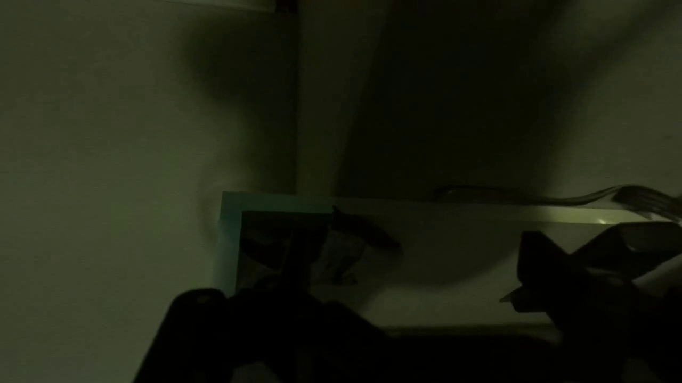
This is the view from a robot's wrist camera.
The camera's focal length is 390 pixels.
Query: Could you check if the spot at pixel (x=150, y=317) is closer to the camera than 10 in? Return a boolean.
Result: False
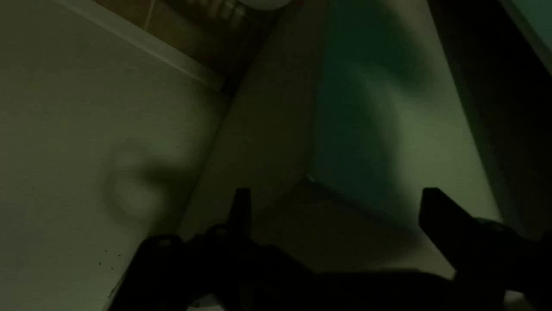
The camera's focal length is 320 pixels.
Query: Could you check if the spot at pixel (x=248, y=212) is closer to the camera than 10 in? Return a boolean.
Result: True
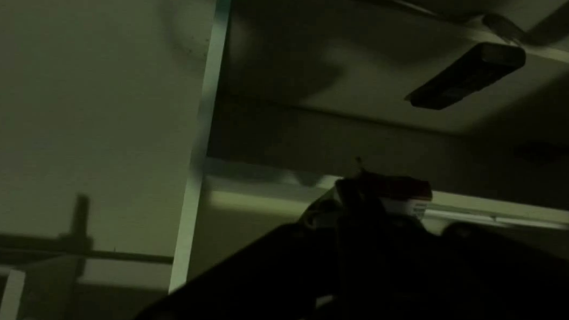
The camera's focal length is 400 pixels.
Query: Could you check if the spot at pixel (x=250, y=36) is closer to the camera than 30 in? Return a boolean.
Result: True
